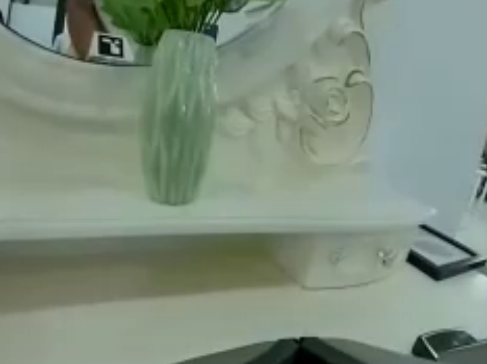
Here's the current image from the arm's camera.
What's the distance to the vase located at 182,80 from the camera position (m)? Depth: 0.199 metres.
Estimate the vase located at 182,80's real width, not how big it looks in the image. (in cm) roughly 5.2 centimetres
